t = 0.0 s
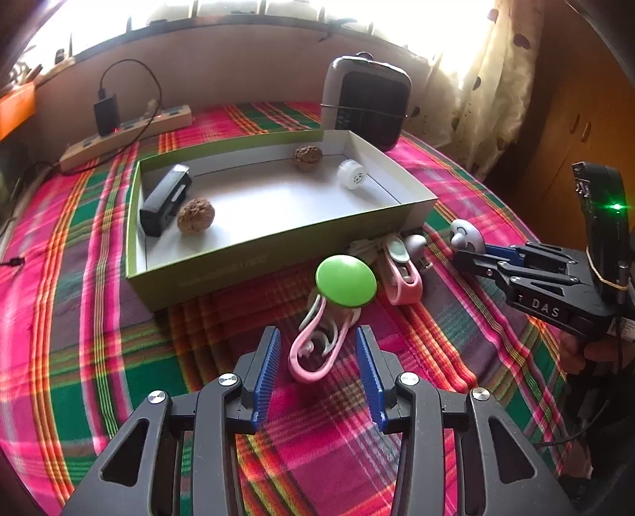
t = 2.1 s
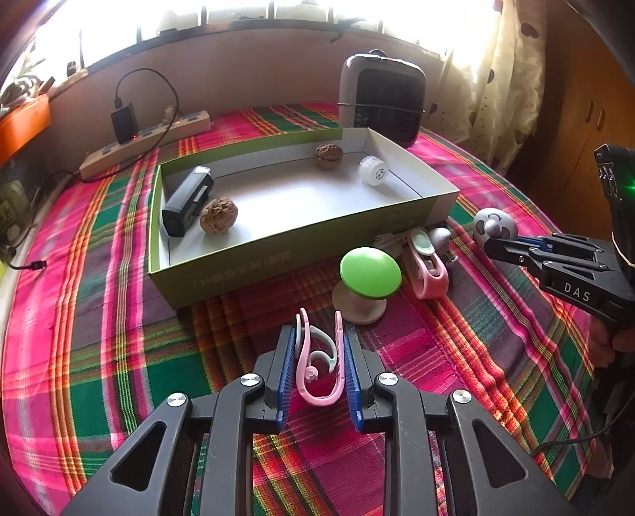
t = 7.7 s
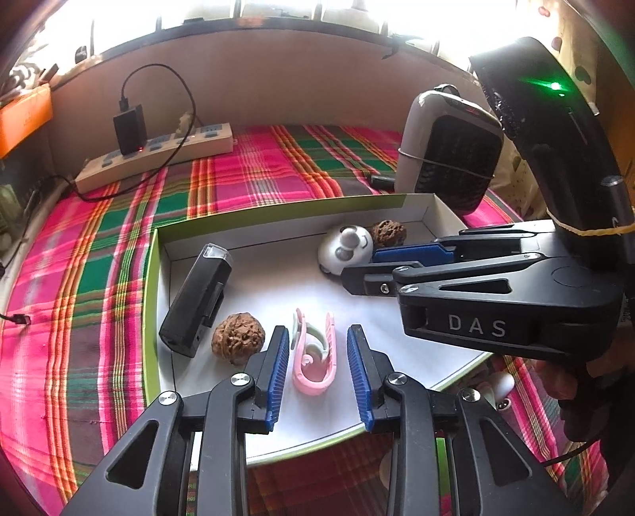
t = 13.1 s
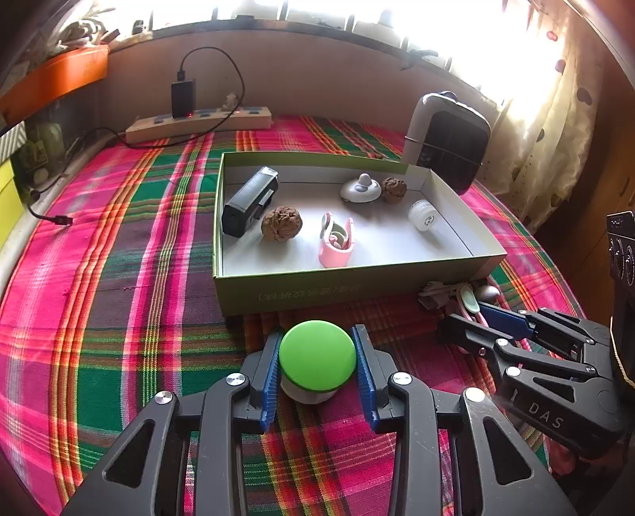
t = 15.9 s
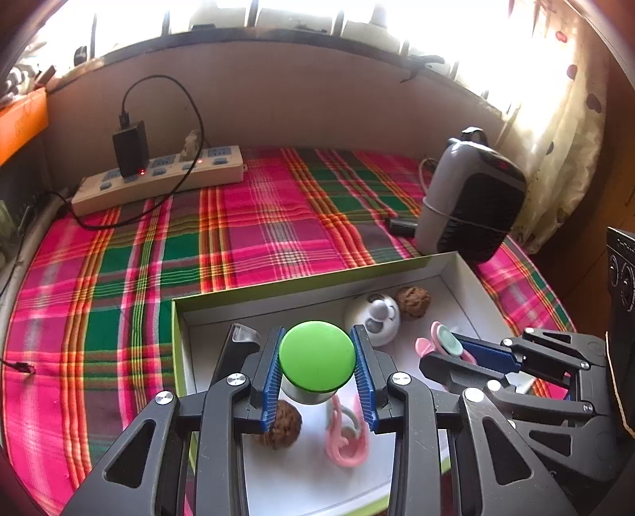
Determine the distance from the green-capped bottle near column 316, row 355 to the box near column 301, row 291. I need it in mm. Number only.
74
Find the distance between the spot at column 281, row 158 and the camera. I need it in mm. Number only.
361
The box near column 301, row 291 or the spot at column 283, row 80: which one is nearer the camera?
box near column 301, row 291
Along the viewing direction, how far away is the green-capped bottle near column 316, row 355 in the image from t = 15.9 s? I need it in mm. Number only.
97
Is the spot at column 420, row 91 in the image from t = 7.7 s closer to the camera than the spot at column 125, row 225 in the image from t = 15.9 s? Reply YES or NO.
NO
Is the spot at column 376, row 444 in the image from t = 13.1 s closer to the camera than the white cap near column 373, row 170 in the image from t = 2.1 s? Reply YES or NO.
YES
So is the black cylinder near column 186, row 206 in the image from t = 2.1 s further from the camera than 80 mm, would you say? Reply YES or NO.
YES
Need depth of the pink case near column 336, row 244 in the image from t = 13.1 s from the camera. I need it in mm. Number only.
170
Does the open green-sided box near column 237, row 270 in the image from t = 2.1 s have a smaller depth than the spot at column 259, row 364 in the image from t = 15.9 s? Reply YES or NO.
NO
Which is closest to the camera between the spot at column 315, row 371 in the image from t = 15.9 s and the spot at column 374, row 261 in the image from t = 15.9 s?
spot at column 315, row 371 in the image from t = 15.9 s
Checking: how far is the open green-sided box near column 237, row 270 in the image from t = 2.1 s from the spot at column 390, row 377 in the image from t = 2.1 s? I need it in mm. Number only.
97
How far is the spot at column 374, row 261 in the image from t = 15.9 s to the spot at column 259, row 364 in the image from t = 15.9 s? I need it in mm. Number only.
172
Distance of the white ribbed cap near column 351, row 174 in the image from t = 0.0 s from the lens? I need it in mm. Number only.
219
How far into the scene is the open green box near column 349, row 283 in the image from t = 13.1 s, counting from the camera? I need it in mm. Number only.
135
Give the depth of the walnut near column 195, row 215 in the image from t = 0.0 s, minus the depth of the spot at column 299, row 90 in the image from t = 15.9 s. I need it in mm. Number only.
-172
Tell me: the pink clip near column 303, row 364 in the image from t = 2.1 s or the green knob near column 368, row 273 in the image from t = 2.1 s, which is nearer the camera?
pink clip
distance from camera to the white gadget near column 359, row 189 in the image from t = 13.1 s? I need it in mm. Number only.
218
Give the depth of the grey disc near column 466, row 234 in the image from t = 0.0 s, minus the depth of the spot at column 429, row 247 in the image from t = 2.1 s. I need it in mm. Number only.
29
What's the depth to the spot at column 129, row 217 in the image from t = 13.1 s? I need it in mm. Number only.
169
